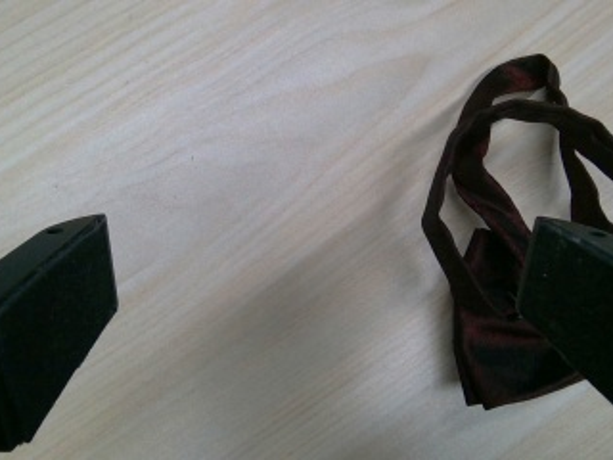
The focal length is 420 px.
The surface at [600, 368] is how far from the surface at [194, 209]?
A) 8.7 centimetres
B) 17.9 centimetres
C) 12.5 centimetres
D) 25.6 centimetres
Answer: C)
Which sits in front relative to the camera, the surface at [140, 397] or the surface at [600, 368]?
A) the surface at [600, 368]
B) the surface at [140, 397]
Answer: A)
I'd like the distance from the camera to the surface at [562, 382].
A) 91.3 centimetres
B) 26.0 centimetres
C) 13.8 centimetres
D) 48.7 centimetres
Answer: C)
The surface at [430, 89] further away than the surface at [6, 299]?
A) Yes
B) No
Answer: A)
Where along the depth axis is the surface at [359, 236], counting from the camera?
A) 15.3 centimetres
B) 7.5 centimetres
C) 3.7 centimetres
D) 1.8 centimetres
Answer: A)
